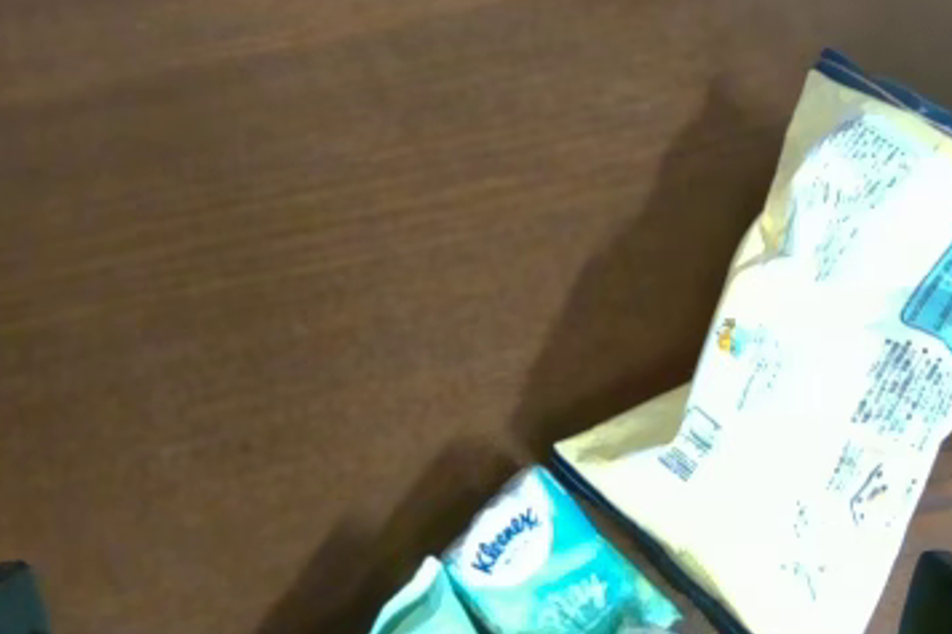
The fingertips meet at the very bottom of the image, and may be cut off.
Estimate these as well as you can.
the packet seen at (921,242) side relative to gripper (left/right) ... right
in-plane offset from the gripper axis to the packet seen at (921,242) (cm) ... right: 16.9, down: 5.4
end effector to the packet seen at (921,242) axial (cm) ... 23.8
